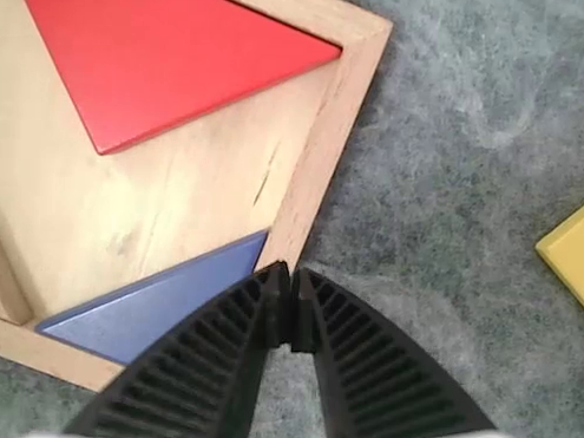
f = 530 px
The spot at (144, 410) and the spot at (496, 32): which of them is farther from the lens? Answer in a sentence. That would be the spot at (496, 32).
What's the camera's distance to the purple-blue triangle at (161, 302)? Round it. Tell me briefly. 0.15 meters.
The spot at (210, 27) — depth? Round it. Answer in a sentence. Its depth is about 0.14 meters.
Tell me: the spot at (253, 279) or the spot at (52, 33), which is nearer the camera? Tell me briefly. The spot at (253, 279).
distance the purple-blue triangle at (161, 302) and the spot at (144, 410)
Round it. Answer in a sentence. My estimate is 0.07 meters.
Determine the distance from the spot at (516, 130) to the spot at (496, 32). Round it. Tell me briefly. ~0.03 meters
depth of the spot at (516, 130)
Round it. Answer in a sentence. I'd estimate 0.15 meters.
